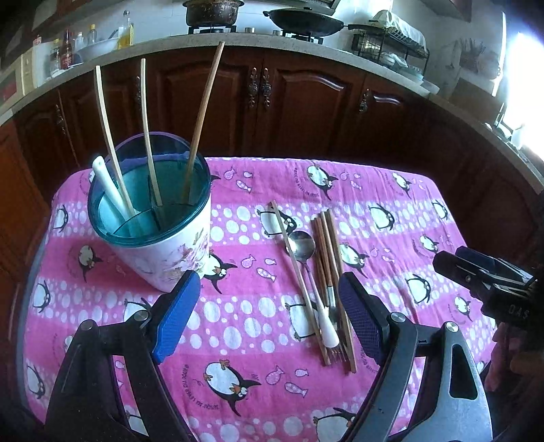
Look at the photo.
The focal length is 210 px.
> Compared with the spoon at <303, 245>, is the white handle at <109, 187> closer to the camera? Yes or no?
Yes
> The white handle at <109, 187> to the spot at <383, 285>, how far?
Straight line: 350 millimetres.
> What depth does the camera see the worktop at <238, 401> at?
It's roughly 145 millimetres from the lens.
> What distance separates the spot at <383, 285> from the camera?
That's 252 millimetres.
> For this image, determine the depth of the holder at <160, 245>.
Maybe 139 millimetres.
